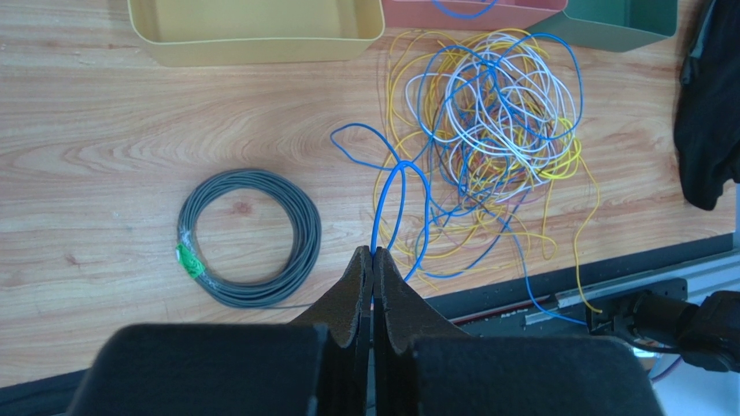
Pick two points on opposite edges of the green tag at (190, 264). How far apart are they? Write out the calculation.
Physical span ≈ 2.7 cm
Edge pixels: (176, 249), (200, 274)
Apparent span = √((200 − 176)² + (274 − 249)²) = 35 px
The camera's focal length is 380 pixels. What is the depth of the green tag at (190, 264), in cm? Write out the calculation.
Depth = focal length × physical span / apparent span = 380 × 2.7 / 35 = 29.3 cm
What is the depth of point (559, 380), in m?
0.030
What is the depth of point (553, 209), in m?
0.463
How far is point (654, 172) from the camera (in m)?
0.527
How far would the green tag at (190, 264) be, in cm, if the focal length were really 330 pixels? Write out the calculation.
Depth = focal length × physical span / apparent span = 330 × 2.7 / 35 = 25.5 cm
